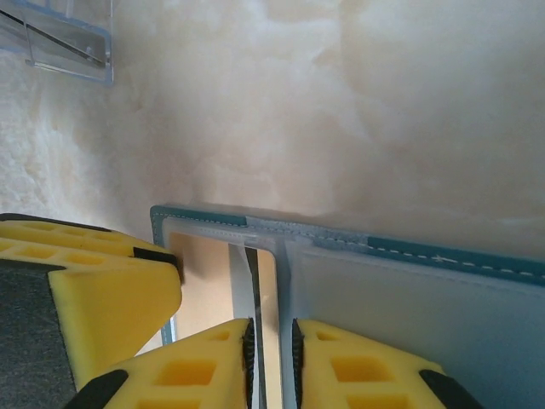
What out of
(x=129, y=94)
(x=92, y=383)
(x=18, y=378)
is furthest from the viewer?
(x=129, y=94)

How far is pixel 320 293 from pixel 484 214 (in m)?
0.04

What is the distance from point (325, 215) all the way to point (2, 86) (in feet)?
1.07

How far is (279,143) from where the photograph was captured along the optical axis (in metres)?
0.10

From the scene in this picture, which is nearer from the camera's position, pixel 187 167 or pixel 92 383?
pixel 92 383

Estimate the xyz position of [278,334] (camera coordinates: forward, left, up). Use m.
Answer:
(0.098, -0.002, -0.037)

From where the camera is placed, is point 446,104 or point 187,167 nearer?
point 446,104

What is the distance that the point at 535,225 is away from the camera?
61mm

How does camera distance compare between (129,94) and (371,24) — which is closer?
(371,24)

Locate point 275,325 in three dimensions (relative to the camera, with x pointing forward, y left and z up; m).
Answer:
(0.098, -0.001, -0.034)

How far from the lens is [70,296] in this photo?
82 mm

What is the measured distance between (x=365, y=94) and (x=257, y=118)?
3.5 cm

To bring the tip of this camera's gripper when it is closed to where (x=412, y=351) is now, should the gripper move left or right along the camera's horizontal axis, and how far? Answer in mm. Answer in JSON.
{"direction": "right", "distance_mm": 31}

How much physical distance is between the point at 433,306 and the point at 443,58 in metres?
0.05

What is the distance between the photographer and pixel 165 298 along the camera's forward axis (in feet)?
0.37

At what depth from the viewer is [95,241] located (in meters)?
0.12

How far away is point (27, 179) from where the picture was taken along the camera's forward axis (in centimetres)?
28.7

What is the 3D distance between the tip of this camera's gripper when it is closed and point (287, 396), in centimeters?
2.2

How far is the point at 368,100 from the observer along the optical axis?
3.03 inches

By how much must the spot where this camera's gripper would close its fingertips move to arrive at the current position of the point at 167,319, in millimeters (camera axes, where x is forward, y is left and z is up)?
(21, 37, -3)

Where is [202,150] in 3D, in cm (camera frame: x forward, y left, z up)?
(12.1, 2.5, 2.1)

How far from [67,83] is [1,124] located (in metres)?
0.18

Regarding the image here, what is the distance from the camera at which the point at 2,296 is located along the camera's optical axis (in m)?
0.08

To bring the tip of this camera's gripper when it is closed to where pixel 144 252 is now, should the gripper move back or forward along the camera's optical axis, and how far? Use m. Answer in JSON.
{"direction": "forward", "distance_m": 0.032}

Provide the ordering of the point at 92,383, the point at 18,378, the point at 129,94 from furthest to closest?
the point at 129,94
the point at 18,378
the point at 92,383

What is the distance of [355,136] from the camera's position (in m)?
0.08
